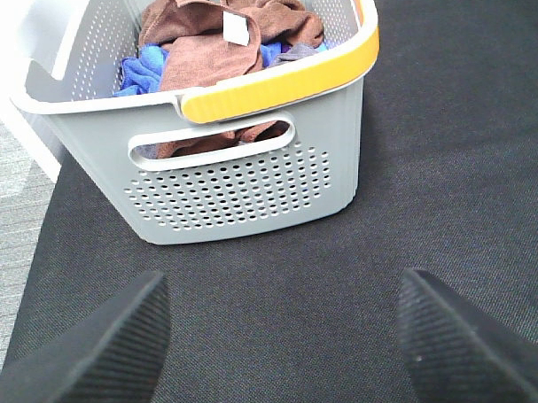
Getting the fingertips onto the blue cloth near (141, 68) requires moving 151 millimetres left, 22 millimetres up and 405 millimetres forward.
In the gripper's forward direction, the gap from the tips to the grey basket near (248, 189) measures 247 millimetres.
The left-right offset of the grey basket near (248, 189) with respect to the end effector is 25 millimetres left.
